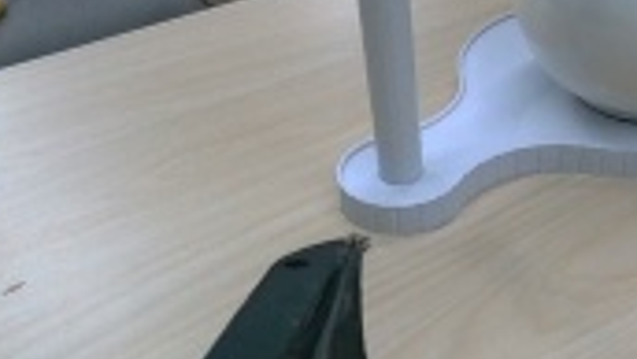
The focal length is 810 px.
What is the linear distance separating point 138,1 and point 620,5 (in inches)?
77.85

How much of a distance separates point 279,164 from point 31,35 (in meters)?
1.80

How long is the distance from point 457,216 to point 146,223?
13.7cm

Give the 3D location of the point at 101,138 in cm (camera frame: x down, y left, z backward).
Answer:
(-1.9, 10.6, -44.3)

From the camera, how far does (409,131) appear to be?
34.4 centimetres

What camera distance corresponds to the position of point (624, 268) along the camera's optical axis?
311 millimetres

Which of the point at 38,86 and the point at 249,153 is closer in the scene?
the point at 249,153

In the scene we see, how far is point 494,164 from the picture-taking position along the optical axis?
0.36 metres

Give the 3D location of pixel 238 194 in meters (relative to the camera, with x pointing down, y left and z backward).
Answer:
(0.007, 0.034, -0.387)

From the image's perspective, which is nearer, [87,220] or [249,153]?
[87,220]

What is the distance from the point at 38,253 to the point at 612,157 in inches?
10.01

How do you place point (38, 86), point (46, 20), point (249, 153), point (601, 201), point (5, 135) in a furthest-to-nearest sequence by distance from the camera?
point (46, 20), point (38, 86), point (5, 135), point (249, 153), point (601, 201)

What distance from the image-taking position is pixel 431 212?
13.55 inches

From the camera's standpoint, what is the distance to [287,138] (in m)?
0.42

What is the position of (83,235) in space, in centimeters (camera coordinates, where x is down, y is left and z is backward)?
(2.5, 9.9, -37.8)

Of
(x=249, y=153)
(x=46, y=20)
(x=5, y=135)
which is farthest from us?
(x=46, y=20)

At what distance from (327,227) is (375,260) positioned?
0.03m

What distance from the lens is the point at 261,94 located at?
1.520 feet

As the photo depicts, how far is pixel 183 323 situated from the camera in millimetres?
322

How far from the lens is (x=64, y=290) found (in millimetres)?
348

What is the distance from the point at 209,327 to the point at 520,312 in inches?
4.68

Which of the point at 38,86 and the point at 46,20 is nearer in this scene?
the point at 38,86

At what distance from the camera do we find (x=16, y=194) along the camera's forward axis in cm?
41.0
